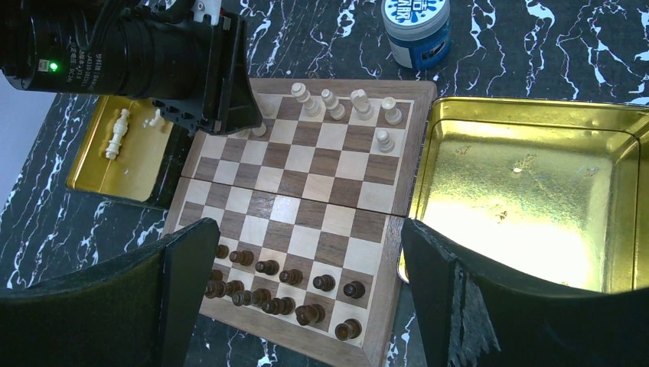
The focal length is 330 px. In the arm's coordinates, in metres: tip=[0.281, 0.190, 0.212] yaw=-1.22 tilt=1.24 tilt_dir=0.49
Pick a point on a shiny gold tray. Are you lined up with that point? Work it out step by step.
Shiny gold tray: pixel (533, 186)
Where the gripper would land if lowered vertically: (386, 265)
Offset right in the picture ≈ 0.133 m
Offset up in the picture ≈ 0.063 m
Picture right, in the arm's axes = (cos(yaw), sin(yaw)) = (cos(-1.22), sin(-1.22)) = (0.344, -0.939)
Picture up, in the arm's axes = (-sin(yaw), cos(yaw)) = (0.939, 0.344)
Move = offset right × picture right + offset up × picture up = 0.133 × (0.344, -0.939) + 0.063 × (0.939, 0.344) = (0.105, -0.103) m
Goal = tip + move = (0.281, 0.190) + (0.105, -0.103) = (0.386, 0.087) m
Distance to move = √(0.105² + (-0.103)²) = 0.147 m
Lined up (within 0.02 m)? 0.147 ≥ 0.02, so no
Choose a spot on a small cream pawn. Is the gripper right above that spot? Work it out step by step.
Small cream pawn: pixel (392, 112)
Where the gripper would land if lowered vertically: (386, 265)
Offset right in the picture ≈ 0.022 m
Offset up in the picture ≈ 0.139 m
Picture right, in the arm's axes = (cos(yaw), sin(yaw)) = (cos(-1.22), sin(-1.22)) = (0.344, -0.939)
Picture up, in the arm's axes = (-sin(yaw), cos(yaw)) = (0.939, 0.344)
Move = offset right × picture right + offset up × picture up = 0.022 × (0.344, -0.939) + 0.139 × (0.939, 0.344) = (0.138, 0.027) m
Goal = tip + move = (0.281, 0.190) + (0.138, 0.027) = (0.419, 0.217) m
Distance to move = √(0.138² + 0.027²) = 0.141 m
Lined up (within 0.02 m)? 0.141 ≥ 0.02, so no
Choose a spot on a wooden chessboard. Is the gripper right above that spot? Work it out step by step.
Wooden chessboard: pixel (291, 186)
Where the gripper would land if lowered vertically: (386, 265)
Offset right in the picture ≈ -0.095 m
Offset up in the picture ≈ 0.088 m
Picture right, in the arm's axes = (cos(yaw), sin(yaw)) = (cos(-1.22), sin(-1.22)) = (0.344, -0.939)
Picture up, in the arm's axes = (-sin(yaw), cos(yaw)) = (0.939, 0.344)
Move = offset right × picture right + offset up × picture up = -0.095 × (0.344, -0.939) + 0.088 × (0.939, 0.344) = (0.050, 0.119) m
Goal = tip + move = (0.281, 0.190) + (0.050, 0.119) = (0.331, 0.309) m
Distance to move = √(0.050² + 0.119²) = 0.129 m
Lined up (within 0.02 m)? 0.129 ≥ 0.02, so no
